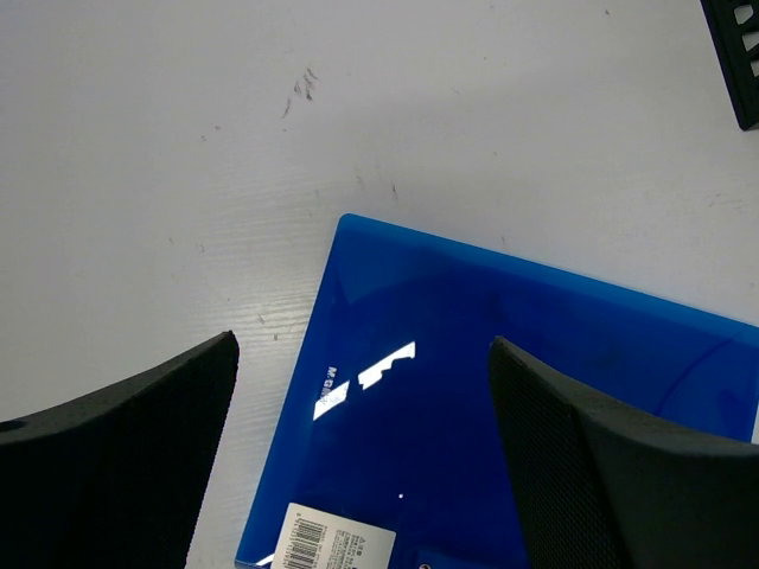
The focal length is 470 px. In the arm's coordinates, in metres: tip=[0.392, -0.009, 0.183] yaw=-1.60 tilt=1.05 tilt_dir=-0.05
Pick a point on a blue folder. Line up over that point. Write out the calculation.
Blue folder: at (386, 443)
Spot straight below the gripper: (363, 354)
Error right in the picture ≈ 0.016 m
Error up in the picture ≈ -0.058 m
Picture right, in the arm's axes = (cos(yaw), sin(yaw)) = (cos(-1.60), sin(-1.60)) = (-0.029, -1.000)
Picture up, in the arm's axes = (-sin(yaw), cos(yaw)) = (1.000, -0.029)
Move = error right · picture right + error up · picture up = 0.016 · (-0.029, -1.000) + (-0.058) · (1.000, -0.029) = (-0.058, -0.014) m
Target = tip + move = (0.392, -0.009) + (-0.058, -0.014) = (0.334, -0.023) m
Length of the move = √((-0.058)² + (-0.014)²) = 0.060 m
Lined up to begin with (within 0.02 m)? 0.060 ≥ 0.02, so no
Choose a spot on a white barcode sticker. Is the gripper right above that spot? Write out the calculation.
White barcode sticker: at (317, 539)
Spot straight below the gripper: (363, 354)
Error right in the picture ≈ -0.028 m
Error up in the picture ≈ -0.115 m
Picture right, in the arm's axes = (cos(yaw), sin(yaw)) = (cos(-1.60), sin(-1.60)) = (-0.029, -1.000)
Picture up, in the arm's axes = (-sin(yaw), cos(yaw)) = (1.000, -0.029)
Move = error right · picture right + error up · picture up = -0.028 · (-0.029, -1.000) + (-0.115) · (1.000, -0.029) = (-0.114, 0.031) m
Target = tip + move = (0.392, -0.009) + (-0.114, 0.031) = (0.278, 0.022) m
Length of the move = √((-0.114)² + 0.031²) = 0.118 m
Lined up (within 0.02 m)? 0.118 ≥ 0.02, so no
